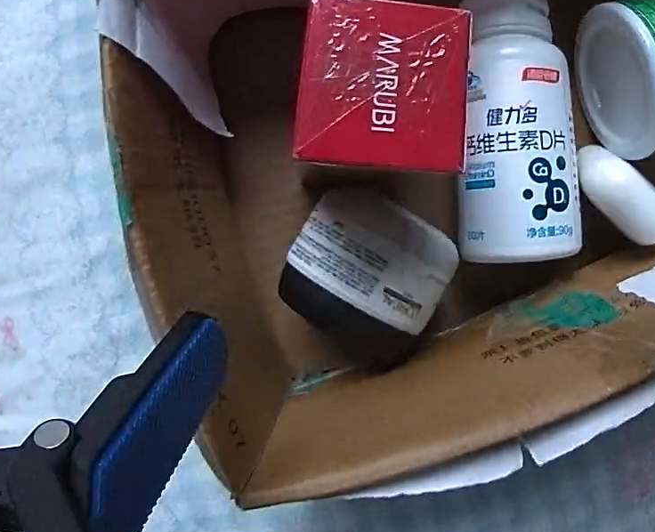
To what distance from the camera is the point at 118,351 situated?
0.753ft

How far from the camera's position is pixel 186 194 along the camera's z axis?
0.165m

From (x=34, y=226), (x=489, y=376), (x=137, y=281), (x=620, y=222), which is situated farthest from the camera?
(x=34, y=226)

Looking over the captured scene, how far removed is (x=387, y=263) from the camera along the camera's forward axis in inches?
6.99

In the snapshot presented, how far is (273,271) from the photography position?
22.2 centimetres

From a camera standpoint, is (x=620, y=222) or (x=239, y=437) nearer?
(x=239, y=437)

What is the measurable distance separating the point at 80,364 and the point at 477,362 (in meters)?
0.170

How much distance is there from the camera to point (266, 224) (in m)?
0.220

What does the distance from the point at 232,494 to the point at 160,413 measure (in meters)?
0.048

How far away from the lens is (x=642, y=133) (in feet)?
0.608

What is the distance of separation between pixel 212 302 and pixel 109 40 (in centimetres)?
7.9

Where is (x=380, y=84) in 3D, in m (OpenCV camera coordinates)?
(0.011, -0.041, 0.120)

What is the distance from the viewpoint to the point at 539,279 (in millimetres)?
221

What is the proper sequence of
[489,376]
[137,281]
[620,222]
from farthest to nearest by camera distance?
[620,222] → [489,376] → [137,281]

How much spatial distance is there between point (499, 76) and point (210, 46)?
0.117 m

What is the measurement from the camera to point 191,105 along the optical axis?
0.174 meters

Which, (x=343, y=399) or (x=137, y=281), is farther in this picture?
(x=343, y=399)

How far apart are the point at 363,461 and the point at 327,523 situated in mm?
118

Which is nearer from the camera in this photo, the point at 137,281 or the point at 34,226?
the point at 137,281

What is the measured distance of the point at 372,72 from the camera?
12.0 cm

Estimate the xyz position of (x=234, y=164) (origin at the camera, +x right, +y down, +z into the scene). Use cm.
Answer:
(-3.8, -4.0, 21.7)

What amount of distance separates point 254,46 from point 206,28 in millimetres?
22

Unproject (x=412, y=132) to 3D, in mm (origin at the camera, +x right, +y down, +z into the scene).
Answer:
(19, -31, 121)
